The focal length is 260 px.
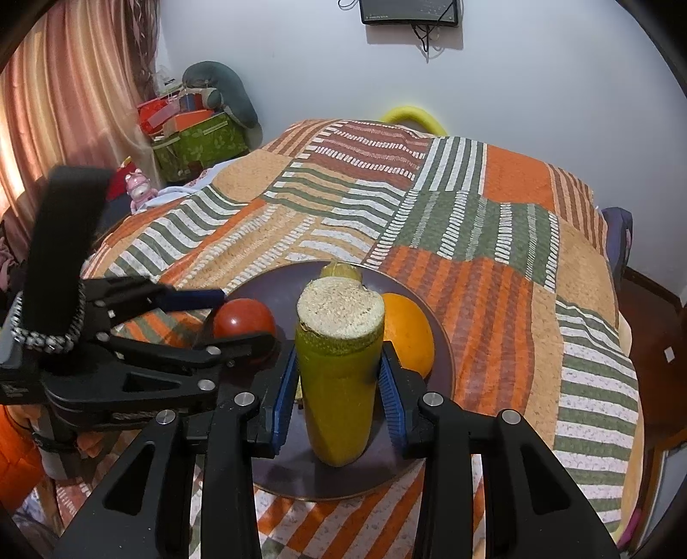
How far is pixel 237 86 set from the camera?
3.585 ft

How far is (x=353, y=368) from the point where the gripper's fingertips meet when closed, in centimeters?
3.8

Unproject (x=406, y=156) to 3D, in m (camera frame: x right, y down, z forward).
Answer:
(0.118, -0.215, 0.398)

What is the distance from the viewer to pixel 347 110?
1.097 metres

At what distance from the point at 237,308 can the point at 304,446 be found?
0.102 meters

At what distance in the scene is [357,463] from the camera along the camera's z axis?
5.42 inches

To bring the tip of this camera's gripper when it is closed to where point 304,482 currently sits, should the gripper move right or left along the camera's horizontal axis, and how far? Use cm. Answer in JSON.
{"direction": "left", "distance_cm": 2.0}

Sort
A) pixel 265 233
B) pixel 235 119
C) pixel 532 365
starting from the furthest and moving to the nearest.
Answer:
pixel 235 119
pixel 265 233
pixel 532 365

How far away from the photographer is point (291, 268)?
239mm

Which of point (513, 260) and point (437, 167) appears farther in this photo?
point (437, 167)

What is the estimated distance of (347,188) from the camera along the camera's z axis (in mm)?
364

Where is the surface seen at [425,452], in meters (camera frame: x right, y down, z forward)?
(0.026, 0.048, 0.063)

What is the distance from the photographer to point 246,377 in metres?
0.179

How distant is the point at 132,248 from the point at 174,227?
7.1cm

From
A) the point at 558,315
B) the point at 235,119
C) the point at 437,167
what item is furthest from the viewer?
the point at 235,119

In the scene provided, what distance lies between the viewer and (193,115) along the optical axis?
3.520 ft

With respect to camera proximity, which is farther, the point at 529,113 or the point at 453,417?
the point at 529,113

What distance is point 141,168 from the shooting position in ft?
4.032

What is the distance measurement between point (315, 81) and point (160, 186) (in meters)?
1.139

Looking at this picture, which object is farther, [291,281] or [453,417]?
[291,281]

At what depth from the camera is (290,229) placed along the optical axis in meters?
0.320

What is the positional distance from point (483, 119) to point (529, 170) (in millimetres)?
807

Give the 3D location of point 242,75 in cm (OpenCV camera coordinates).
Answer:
(-54.0, -120.7, 110.4)

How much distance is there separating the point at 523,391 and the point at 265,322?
0.640 ft

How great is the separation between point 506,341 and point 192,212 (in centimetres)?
41.1

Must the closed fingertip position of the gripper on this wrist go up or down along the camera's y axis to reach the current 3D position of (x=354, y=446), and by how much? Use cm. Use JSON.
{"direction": "down", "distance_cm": 4.9}

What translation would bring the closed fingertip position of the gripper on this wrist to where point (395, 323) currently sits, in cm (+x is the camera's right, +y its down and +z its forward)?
(3.3, -1.5, 1.8)
